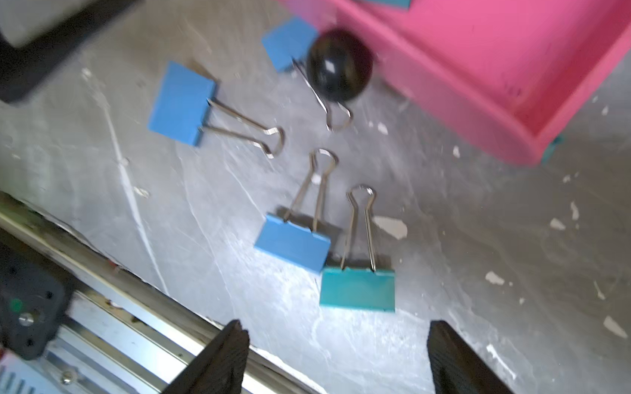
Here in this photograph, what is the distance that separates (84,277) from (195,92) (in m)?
0.17

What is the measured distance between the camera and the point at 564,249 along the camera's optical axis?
0.530ft

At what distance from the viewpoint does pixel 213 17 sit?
0.21 meters

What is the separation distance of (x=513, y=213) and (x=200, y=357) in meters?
0.20

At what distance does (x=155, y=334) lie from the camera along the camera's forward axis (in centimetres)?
21.7

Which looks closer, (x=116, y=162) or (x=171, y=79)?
(x=171, y=79)

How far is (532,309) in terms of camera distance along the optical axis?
16.5cm

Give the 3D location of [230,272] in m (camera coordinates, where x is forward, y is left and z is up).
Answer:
(0.206, 0.066, -0.055)

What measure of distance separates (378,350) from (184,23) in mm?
287

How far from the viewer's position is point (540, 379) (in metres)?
0.16

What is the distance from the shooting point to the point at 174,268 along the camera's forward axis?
0.704 ft

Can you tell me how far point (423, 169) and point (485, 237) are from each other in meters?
0.06

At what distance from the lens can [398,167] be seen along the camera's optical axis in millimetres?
182

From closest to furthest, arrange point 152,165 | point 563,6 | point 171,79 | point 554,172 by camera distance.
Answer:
point 563,6
point 554,172
point 171,79
point 152,165

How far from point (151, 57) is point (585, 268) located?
1.184ft

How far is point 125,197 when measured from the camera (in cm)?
22.4

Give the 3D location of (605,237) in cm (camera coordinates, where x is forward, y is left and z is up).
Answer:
(15.7, -19.5, -2.5)

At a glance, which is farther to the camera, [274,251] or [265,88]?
[265,88]

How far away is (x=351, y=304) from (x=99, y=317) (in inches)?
8.39

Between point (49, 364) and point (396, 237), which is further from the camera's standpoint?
point (49, 364)

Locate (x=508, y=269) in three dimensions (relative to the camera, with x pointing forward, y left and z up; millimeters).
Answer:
(168, -135, -47)

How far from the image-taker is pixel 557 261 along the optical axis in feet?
0.53

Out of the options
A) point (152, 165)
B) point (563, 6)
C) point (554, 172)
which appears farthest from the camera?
point (152, 165)
